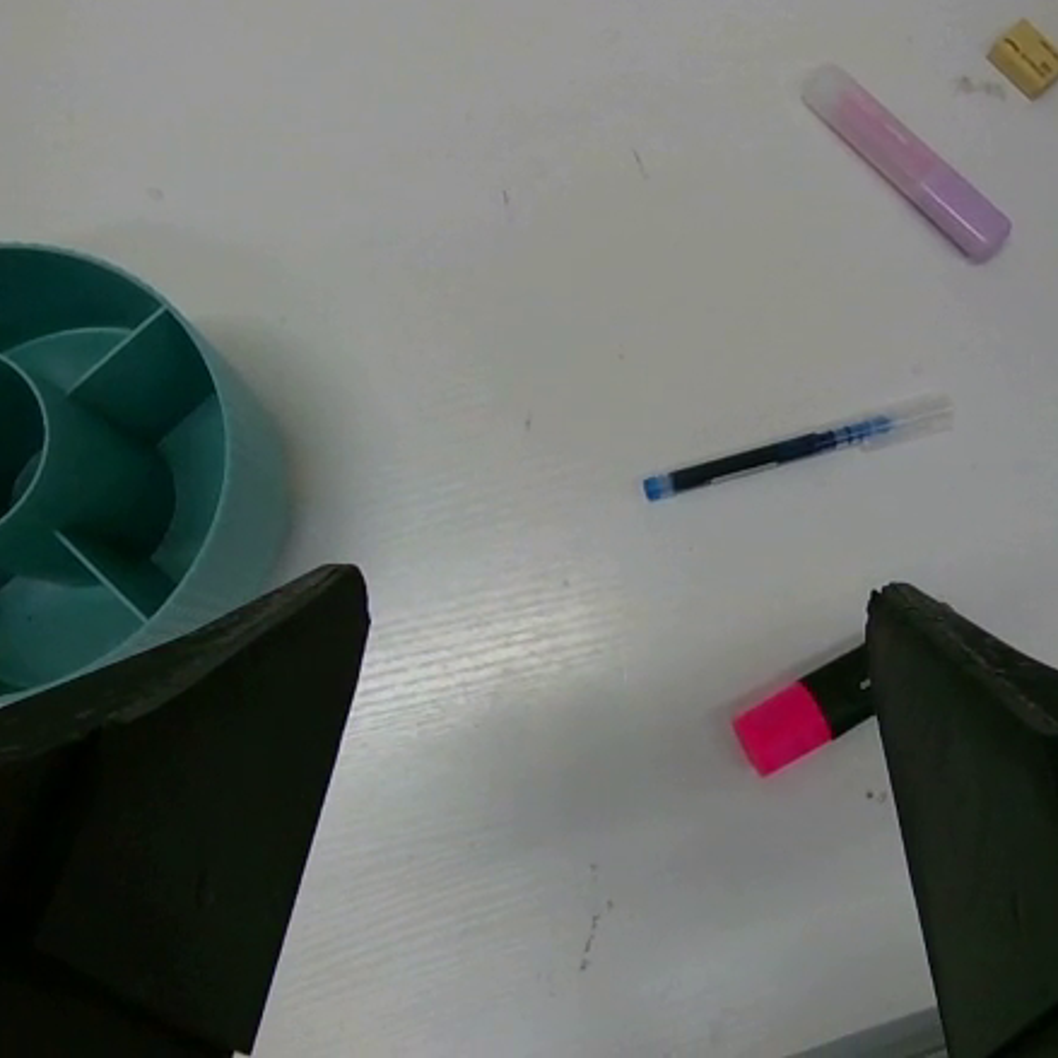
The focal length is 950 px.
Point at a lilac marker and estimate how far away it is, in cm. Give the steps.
Pixel: (907, 165)
Edge pixels: (810, 73), (999, 249)
Apparent span = sqrt((999 - 810)**2 + (249 - 73)**2) = 258 px
True span ~ 12.4 cm
Depth = focal length * true span / apparent span = 950 * 12.4 / 258 = 45.7 cm
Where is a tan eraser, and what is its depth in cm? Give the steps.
Pixel: (1027, 59)
Edge pixels: (1002, 33), (1051, 83)
Apparent span = sqrt((1051 - 1002)**2 + (83 - 33)**2) = 70 px
True span ~ 3.4 cm
Depth = focal length * true span / apparent span = 950 * 3.4 / 70 = 46.1 cm
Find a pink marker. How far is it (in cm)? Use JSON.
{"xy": [786, 729], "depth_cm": 37.4}
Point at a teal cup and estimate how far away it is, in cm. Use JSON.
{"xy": [242, 468], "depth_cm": 31.0}
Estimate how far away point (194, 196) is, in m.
0.416
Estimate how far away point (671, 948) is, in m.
0.368
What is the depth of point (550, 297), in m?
0.420
